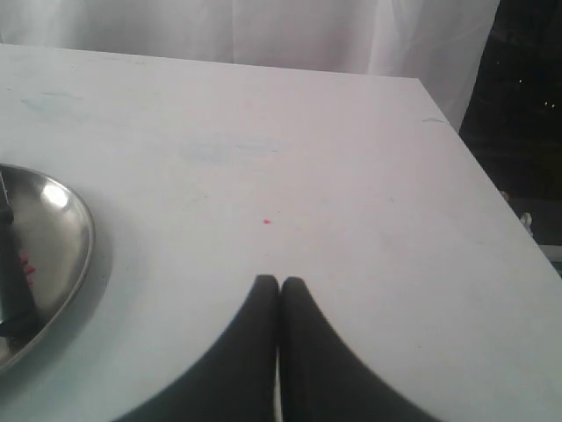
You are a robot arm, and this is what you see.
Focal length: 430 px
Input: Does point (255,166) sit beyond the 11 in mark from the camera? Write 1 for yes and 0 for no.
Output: 1
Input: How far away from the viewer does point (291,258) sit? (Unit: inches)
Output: That's 14.0 in.
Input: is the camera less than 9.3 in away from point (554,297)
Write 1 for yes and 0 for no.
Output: 0
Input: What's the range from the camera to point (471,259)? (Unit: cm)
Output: Maybe 37.0 cm.
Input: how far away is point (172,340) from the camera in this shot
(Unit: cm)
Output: Close to 29.2 cm.
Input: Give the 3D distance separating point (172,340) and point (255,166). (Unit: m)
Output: approx 0.209 m
